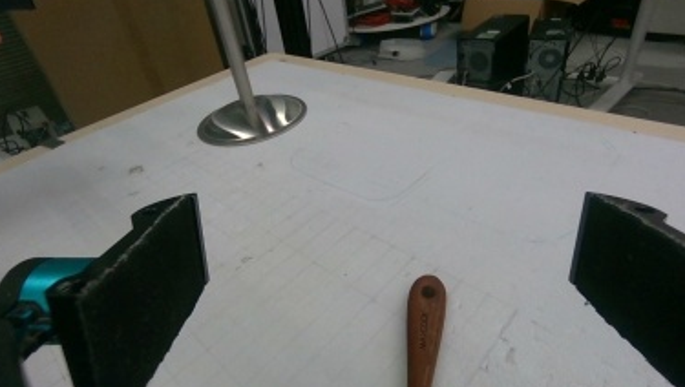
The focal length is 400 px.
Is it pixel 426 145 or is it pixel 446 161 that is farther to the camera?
pixel 426 145

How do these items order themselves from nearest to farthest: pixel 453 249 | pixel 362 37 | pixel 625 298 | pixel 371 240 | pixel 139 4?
pixel 625 298
pixel 453 249
pixel 371 240
pixel 139 4
pixel 362 37

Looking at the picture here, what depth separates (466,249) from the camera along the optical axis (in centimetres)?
29.1

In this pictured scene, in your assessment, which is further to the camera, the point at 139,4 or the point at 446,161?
the point at 139,4

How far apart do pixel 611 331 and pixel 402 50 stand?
267.5cm

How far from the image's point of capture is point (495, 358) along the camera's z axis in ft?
0.724

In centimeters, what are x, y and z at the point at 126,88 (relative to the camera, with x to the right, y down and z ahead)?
(-98.2, -47.9, 180.6)

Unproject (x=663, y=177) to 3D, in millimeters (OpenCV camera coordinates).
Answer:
(265, -13, 323)

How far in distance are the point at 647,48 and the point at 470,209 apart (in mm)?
2522

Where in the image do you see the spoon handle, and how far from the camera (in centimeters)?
(424, 338), 22.3 centimeters

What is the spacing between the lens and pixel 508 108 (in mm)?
459

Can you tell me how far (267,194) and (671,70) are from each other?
2.309 metres

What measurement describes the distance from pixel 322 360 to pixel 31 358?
19.9cm

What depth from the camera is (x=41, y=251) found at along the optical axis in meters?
0.364

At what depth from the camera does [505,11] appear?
2367 millimetres

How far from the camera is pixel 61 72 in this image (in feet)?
5.350

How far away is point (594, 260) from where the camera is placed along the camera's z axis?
0.083 meters

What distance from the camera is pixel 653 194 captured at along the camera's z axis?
0.309 m
